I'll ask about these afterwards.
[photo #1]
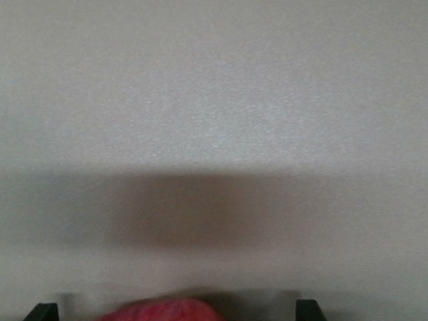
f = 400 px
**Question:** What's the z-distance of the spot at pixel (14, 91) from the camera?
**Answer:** It's about 154mm away.

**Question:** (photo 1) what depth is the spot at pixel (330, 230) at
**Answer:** Its depth is about 154mm.

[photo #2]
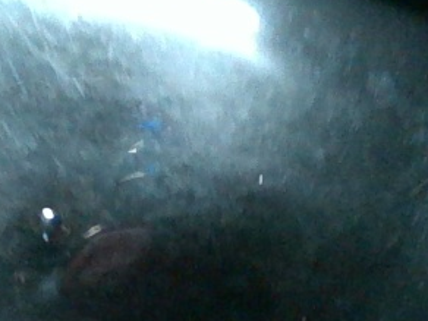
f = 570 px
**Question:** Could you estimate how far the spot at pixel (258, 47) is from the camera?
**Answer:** Estimated at 170mm.

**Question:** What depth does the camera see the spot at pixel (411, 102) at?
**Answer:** Maybe 176mm.

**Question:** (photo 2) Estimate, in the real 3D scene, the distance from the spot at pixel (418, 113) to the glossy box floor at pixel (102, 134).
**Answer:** 93mm

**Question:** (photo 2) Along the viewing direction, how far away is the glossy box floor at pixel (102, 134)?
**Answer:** 168mm.

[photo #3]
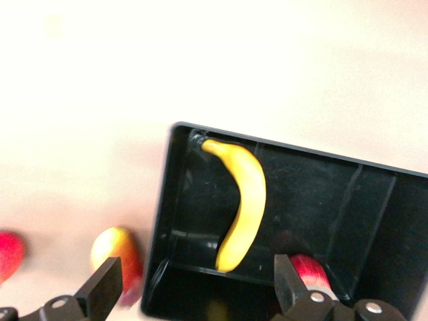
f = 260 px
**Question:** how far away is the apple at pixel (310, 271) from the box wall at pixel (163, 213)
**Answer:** I get 211mm.

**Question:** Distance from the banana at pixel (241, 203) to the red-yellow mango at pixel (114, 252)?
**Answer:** They're about 184mm apart.

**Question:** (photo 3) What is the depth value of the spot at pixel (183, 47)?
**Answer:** The spot at pixel (183, 47) sits about 336mm away.

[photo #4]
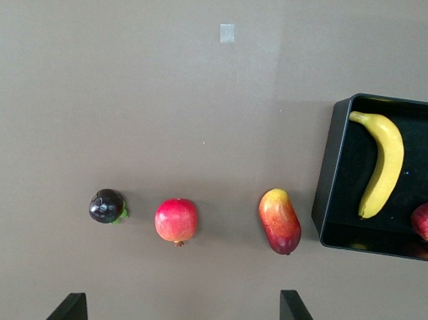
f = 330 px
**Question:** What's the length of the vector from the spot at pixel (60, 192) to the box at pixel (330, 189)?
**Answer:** That's roughly 487mm.

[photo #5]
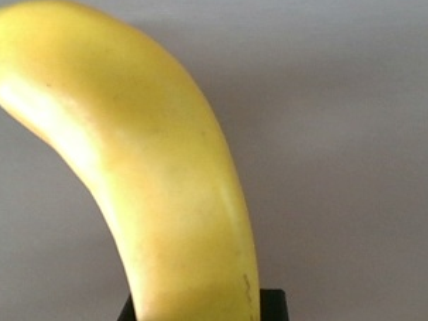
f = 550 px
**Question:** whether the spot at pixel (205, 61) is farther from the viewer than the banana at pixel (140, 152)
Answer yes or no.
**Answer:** Yes

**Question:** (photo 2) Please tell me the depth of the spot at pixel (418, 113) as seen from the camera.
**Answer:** Roughly 176mm from the viewpoint.

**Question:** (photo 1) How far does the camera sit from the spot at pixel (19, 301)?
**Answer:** Estimated at 154mm.

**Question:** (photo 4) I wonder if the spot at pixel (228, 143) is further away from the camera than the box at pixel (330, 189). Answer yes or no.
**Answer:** Yes

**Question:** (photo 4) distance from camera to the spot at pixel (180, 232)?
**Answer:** The depth is 548mm.

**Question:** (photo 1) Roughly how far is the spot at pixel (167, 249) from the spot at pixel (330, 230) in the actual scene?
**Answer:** 63mm or so.

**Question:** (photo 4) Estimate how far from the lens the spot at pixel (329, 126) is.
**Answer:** Somewhere near 583mm.

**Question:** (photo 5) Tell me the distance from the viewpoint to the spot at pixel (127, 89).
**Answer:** Its depth is about 125mm.

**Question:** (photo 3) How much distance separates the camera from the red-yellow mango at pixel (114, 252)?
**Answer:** The depth is 349mm.

